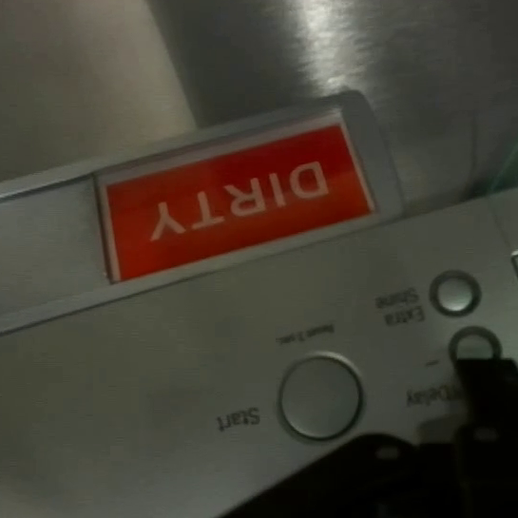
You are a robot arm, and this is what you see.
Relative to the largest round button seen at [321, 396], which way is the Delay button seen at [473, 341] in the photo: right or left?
Right.
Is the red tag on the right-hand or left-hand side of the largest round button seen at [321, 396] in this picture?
Left.
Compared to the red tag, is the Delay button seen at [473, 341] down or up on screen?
Down.
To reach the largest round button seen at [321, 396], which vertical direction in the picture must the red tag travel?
Down.
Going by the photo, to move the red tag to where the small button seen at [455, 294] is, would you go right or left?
Right.
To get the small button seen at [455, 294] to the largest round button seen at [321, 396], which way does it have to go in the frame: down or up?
Down.
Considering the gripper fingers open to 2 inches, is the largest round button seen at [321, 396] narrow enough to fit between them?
Yep.
